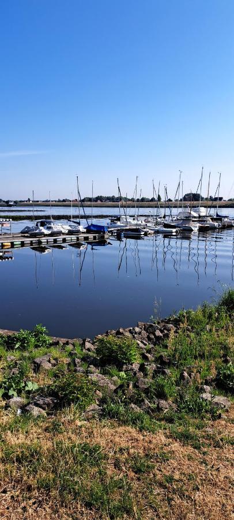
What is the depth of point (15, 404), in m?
6.465
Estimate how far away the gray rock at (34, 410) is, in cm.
623.4
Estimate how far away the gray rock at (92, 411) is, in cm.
641.8
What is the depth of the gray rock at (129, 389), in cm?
701.2
